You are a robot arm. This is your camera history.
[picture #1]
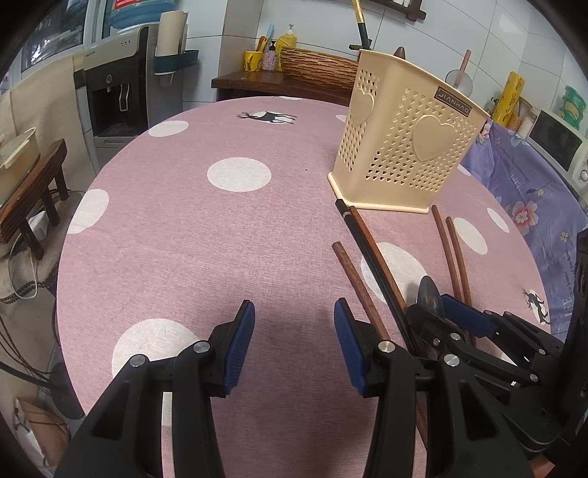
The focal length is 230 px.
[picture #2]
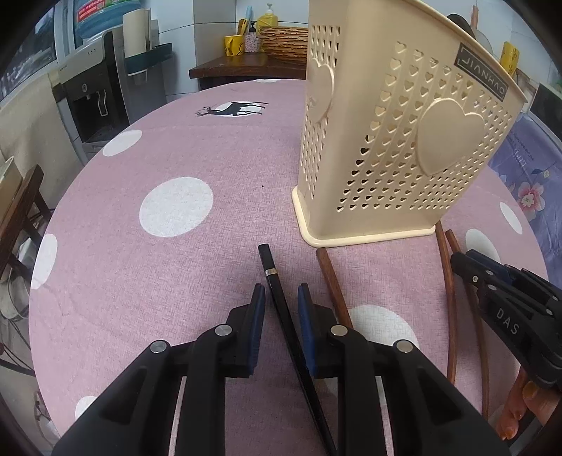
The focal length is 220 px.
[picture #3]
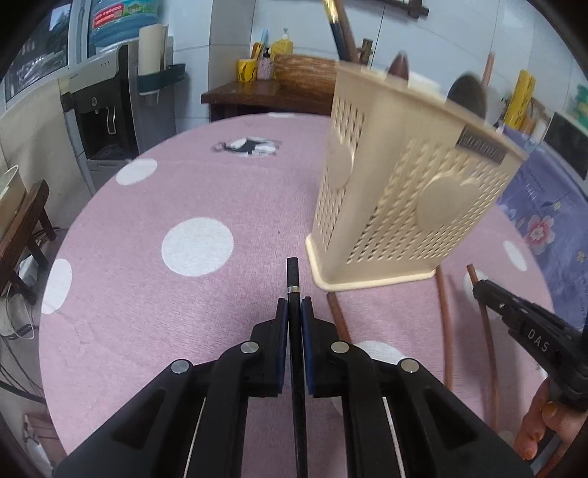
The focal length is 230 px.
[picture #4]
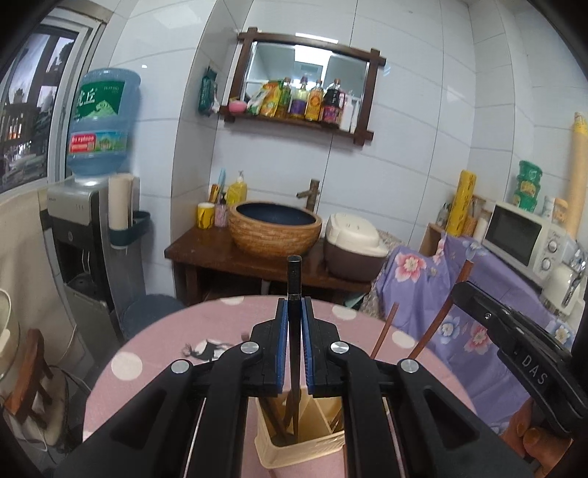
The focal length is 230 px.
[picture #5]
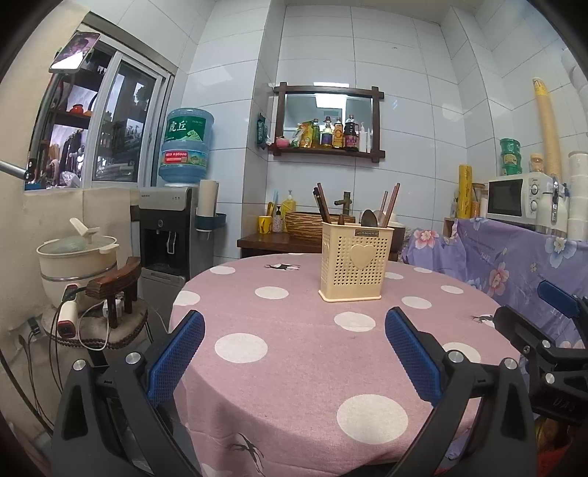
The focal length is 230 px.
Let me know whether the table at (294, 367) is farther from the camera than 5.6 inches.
Yep.
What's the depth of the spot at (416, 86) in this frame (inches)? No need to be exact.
47 inches.
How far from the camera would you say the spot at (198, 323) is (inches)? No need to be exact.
4 inches.
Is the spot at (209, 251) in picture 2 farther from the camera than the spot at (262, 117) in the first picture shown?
Nope.
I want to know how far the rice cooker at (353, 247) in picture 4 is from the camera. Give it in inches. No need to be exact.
28 inches.
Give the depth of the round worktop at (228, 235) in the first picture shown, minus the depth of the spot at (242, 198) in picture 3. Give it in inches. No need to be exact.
-3 inches.
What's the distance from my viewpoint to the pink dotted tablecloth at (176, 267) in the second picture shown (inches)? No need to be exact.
5 inches.
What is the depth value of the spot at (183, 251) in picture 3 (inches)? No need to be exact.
7 inches.
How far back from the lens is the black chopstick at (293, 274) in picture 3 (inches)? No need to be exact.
5 inches.
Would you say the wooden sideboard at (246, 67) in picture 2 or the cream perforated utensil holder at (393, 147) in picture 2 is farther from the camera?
The wooden sideboard.
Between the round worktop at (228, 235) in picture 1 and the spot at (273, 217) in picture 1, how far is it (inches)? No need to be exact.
2 inches.
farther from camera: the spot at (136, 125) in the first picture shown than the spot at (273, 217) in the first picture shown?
Yep.
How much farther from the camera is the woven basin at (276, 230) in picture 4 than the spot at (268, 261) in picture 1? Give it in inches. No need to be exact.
23 inches.
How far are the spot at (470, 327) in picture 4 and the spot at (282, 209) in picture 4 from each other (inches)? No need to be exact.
40 inches.
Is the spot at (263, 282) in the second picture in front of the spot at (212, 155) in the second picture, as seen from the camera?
Yep.
